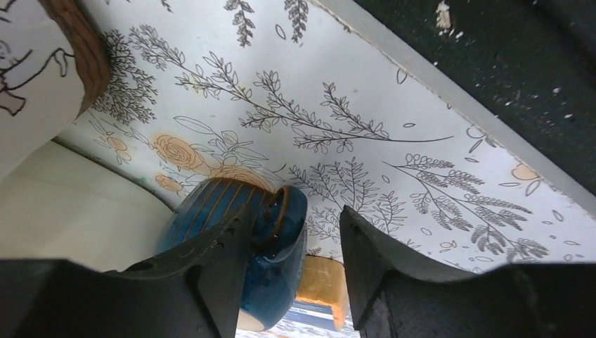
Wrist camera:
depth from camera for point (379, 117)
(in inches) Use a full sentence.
Looking through the camera, point (379, 117) is about 4.6 inches away.
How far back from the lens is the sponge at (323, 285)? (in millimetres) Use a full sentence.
Seen from the camera, the sponge at (323, 285) lies at a depth of 206 millimetres.
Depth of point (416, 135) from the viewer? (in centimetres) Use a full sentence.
The z-distance from the camera to point (416, 135) is 11.8 centimetres.
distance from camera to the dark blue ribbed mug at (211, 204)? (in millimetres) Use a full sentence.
Seen from the camera, the dark blue ribbed mug at (211, 204) lies at a depth of 160 millimetres.
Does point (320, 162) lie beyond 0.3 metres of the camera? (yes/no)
no
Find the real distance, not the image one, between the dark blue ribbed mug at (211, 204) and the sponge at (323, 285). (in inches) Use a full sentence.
The dark blue ribbed mug at (211, 204) and the sponge at (323, 285) sit about 3.9 inches from each other.
